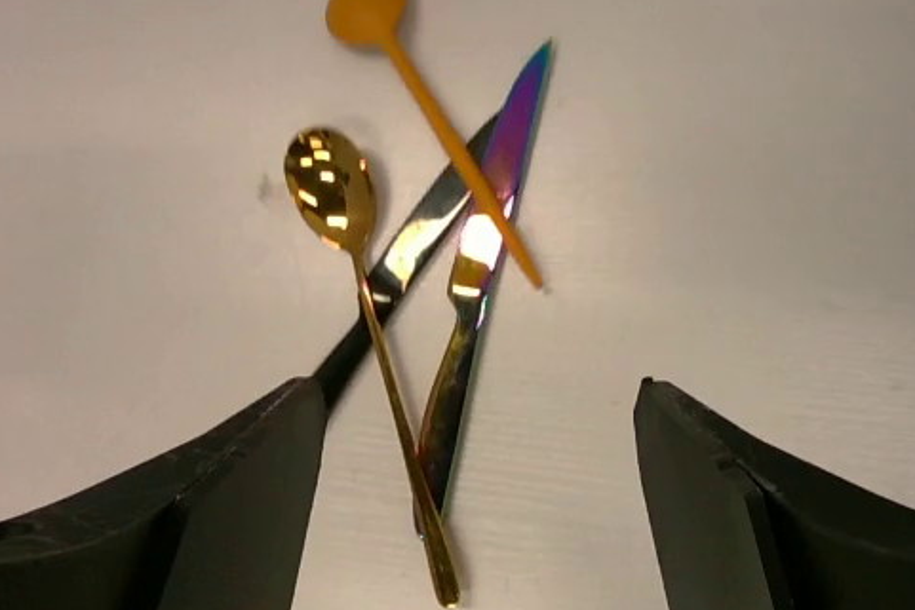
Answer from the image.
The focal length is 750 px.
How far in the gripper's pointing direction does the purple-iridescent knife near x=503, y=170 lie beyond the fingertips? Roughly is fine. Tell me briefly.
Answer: 0.17 m.
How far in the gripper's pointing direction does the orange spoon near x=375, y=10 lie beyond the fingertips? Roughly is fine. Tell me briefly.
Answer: 0.24 m.
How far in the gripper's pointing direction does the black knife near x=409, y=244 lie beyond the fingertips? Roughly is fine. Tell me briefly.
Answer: 0.15 m.
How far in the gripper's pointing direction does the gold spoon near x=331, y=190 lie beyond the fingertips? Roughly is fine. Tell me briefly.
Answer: 0.16 m.
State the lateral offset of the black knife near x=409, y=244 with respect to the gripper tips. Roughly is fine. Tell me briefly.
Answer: I'd say 0.03 m left.
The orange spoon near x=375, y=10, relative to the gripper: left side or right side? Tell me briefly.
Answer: Pretty sure it's left.
